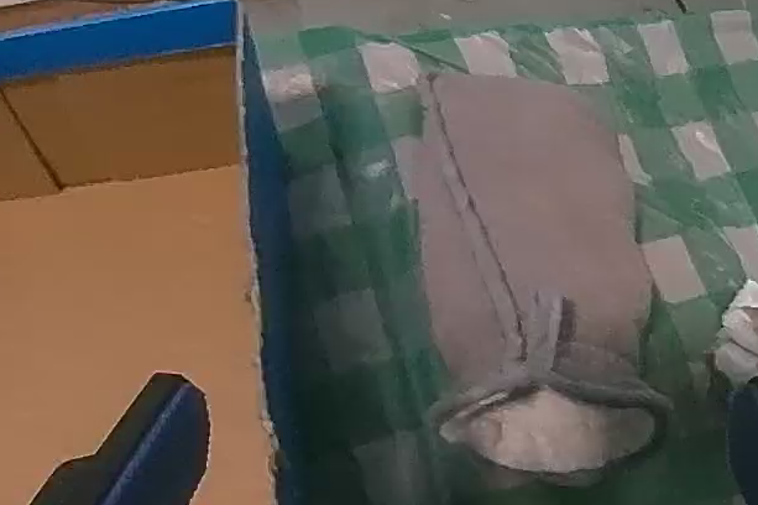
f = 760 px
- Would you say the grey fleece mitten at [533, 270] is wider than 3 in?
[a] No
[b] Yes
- b
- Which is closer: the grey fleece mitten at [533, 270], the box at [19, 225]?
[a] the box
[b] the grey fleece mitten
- b
